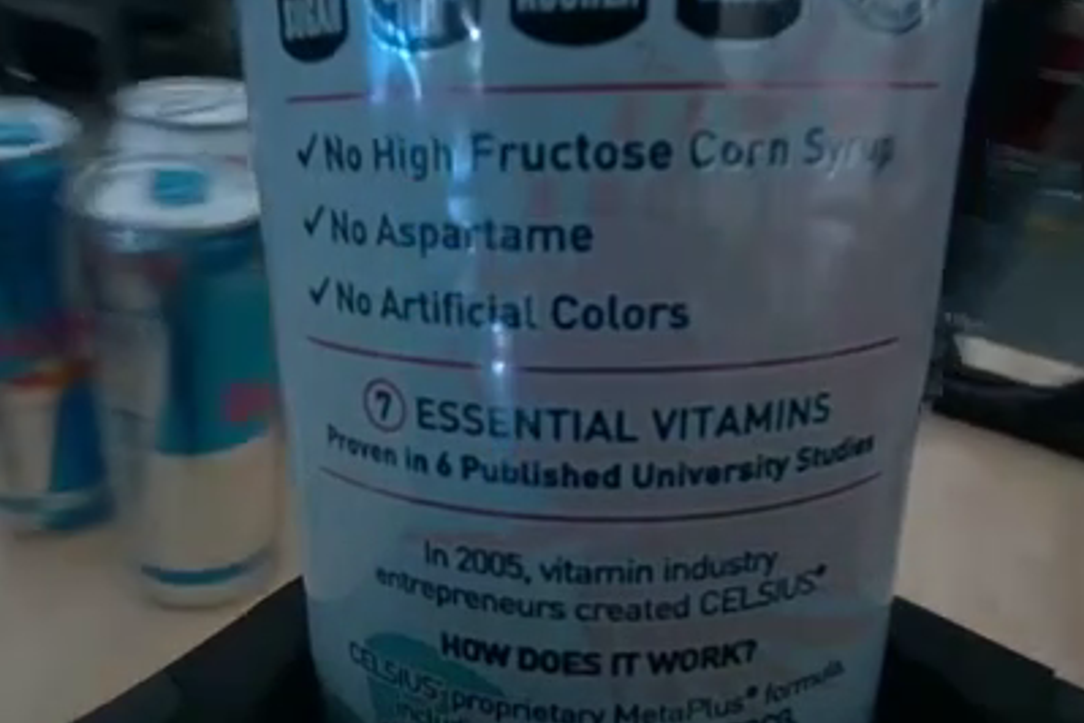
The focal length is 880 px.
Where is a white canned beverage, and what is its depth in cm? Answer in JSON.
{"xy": [590, 373], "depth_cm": 5.7}
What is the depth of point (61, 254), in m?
0.26
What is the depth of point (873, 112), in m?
0.05
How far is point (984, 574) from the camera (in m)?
0.59
